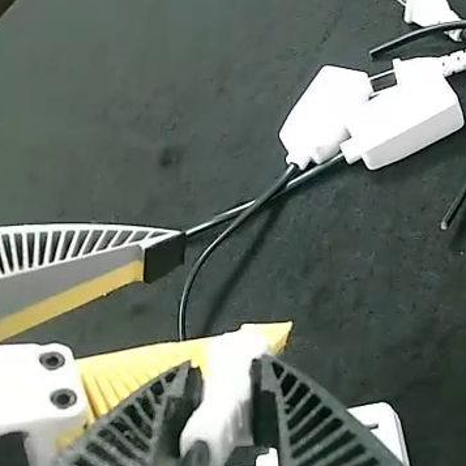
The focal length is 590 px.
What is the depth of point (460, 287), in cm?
24.6
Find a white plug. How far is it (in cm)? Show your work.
Location: (311, 135)
Endpoints: (296, 164), (350, 69)
Size in pixels = sqrt((350 - 296)^2 + (164 - 69)^2) = 109 px
Real size ≈ 5.7 cm
Distance = focal length * real size / size in pixels = 590 * 5.7 / 109 = 30.9 cm
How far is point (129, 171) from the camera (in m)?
0.370
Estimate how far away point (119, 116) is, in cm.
40.0
